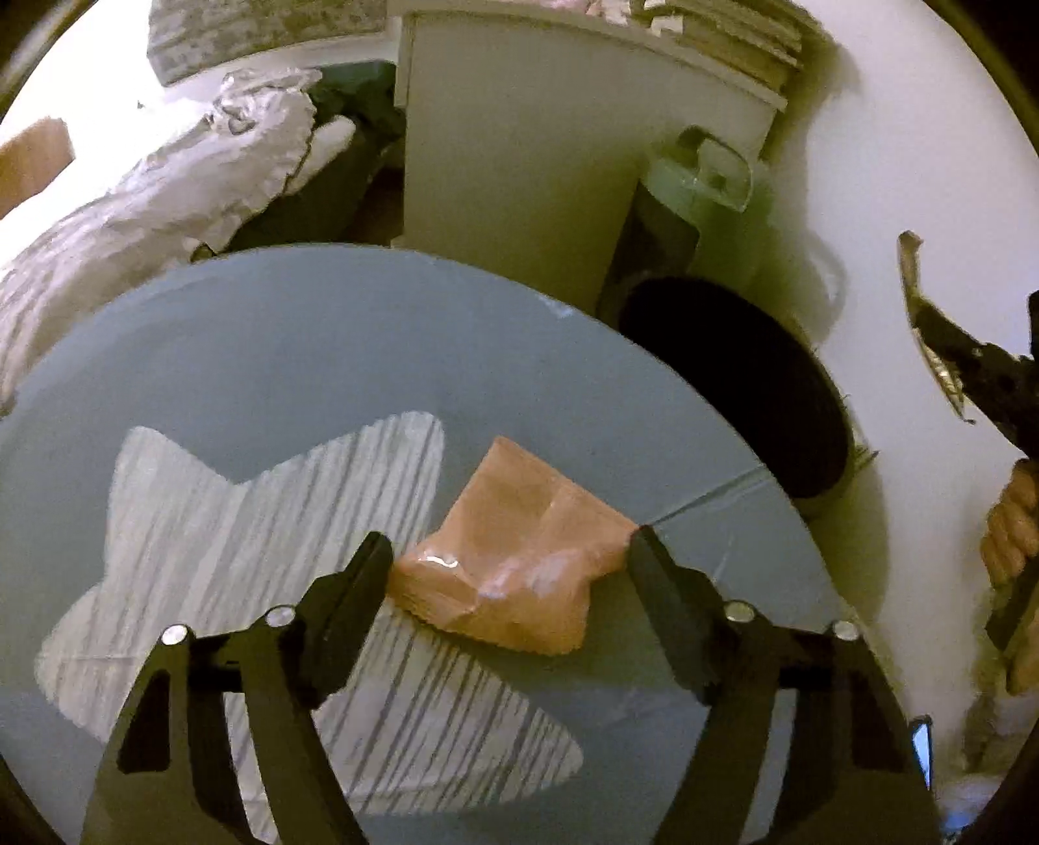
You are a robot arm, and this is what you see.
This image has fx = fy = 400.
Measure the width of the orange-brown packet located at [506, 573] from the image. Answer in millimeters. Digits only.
51
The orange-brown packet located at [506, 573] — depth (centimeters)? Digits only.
11
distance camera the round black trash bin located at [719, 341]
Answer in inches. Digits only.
16
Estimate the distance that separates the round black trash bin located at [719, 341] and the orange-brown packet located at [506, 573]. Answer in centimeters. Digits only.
42
